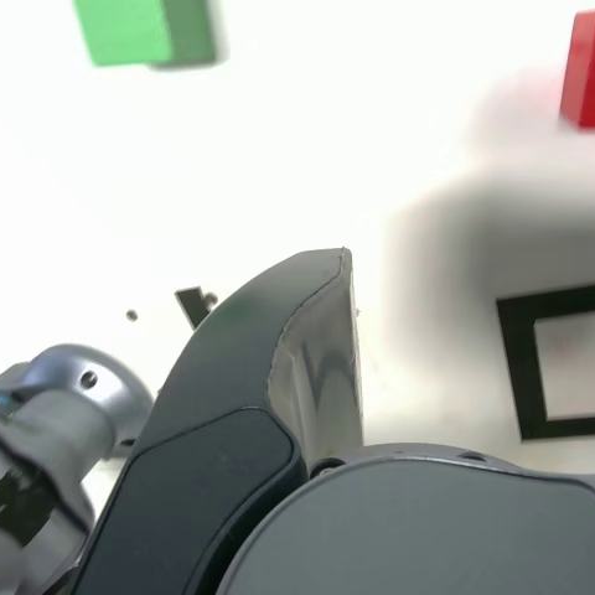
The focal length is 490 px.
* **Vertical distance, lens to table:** 0.24 meters
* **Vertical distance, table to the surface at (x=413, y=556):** 0.21 meters
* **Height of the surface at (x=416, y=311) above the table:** 0.00 meters
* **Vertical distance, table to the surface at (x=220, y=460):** 0.20 meters
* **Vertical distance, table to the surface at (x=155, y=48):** 0.04 meters
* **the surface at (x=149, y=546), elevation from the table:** 0.21 meters
